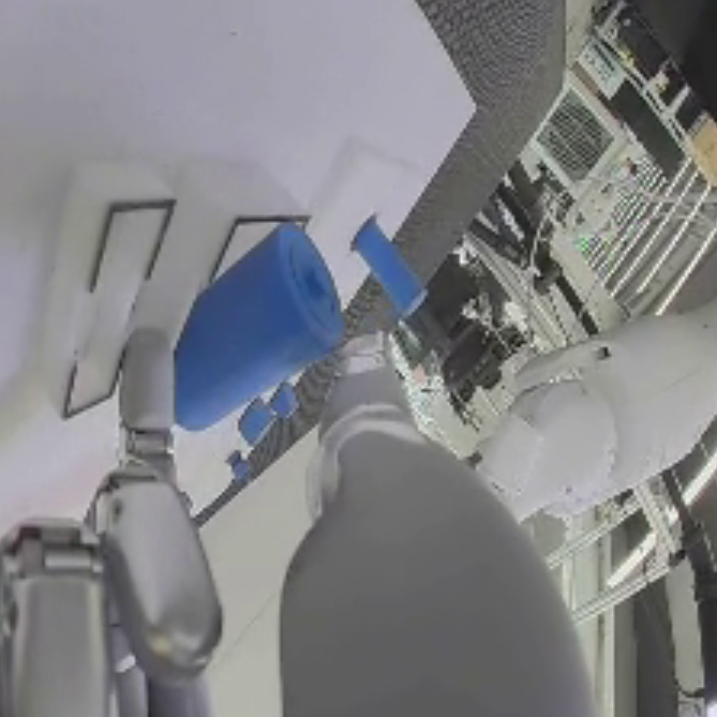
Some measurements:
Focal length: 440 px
[request] Which is closer: point <178, 159>, point <586, 435>? Answer in JSON.
[reply] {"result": "point <178, 159>"}
[request] What's the front-to-back distance from point <300, 329> to point <528, 483>, relative to the camera in mm? No need to be exact. Answer in JSON.
[reply] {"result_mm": 230}
[request] What's the camera's distance to point <194, 300> in mm? No need to be exact. Answer in JSON.
[reply] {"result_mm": 114}
[request] i need the depth for point <81, 72>
Give it in mm. No need to be exact. Answer in JSON.
[reply] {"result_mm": 63}
[request] How far off is point <339, 184> from whoever took this picture in mm? No need to be exact. Answer in JSON.
[reply] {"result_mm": 188}
[request] How far from point <586, 435> is point <300, 329> in mm? No need to be exact. Answer in JSON.
[reply] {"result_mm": 309}
